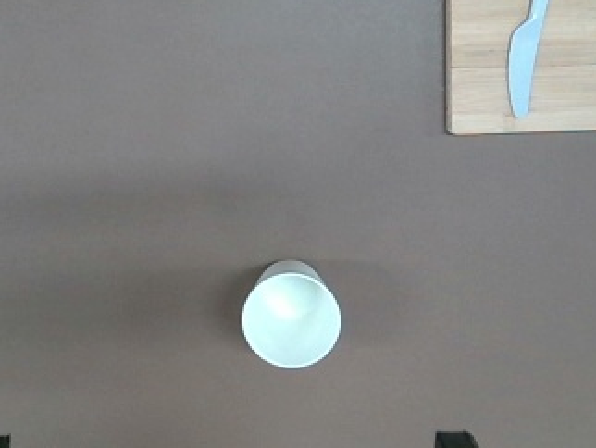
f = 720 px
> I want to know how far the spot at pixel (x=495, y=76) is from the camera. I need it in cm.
approx. 59.3 cm
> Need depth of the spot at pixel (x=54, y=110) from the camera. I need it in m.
approx. 0.601 m
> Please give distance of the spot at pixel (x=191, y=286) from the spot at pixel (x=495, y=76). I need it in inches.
approx. 12.4 in
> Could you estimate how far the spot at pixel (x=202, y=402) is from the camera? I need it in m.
approx. 0.660 m
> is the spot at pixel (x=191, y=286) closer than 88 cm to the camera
yes
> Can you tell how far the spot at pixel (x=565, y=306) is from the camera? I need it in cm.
approx. 64.9 cm
